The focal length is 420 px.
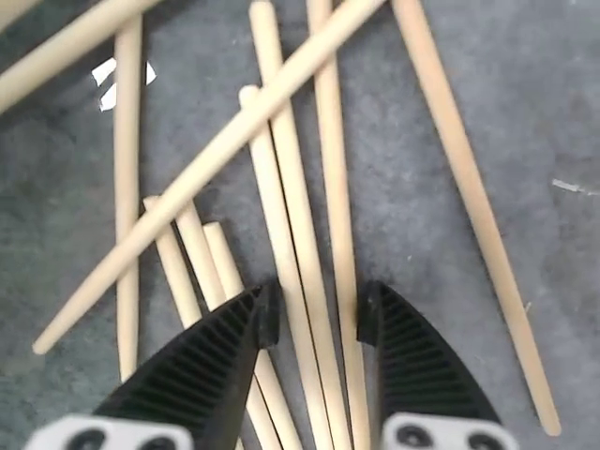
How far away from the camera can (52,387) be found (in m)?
0.13

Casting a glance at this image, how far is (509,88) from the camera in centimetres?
10.4

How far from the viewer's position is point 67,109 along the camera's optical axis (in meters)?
0.10

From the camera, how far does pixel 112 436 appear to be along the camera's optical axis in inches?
2.77

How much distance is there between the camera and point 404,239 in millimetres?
117

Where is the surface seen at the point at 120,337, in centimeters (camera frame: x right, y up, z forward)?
(-5.4, -3.2, 12.2)

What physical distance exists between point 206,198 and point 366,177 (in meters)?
0.04

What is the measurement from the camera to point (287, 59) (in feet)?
0.33

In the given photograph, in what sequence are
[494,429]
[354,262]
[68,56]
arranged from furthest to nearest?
[354,262] > [68,56] > [494,429]

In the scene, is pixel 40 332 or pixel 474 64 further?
pixel 40 332

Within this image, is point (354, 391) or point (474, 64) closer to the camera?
point (474, 64)

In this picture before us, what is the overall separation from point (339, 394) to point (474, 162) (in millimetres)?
79

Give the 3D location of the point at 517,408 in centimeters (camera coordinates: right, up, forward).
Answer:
(6.8, -6.0, 13.9)

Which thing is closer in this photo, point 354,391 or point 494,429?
point 494,429

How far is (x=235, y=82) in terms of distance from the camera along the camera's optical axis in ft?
0.33

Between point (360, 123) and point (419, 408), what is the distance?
6.6cm

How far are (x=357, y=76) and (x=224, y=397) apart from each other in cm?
7.8

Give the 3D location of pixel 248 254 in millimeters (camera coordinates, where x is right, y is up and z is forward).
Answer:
(-17, -8, 117)

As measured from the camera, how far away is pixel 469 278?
0.12m

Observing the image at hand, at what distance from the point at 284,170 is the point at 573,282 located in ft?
0.30

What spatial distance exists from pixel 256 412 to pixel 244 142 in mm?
83

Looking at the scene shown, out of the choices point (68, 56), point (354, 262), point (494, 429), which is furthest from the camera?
point (354, 262)

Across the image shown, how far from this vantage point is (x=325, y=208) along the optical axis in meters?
0.11
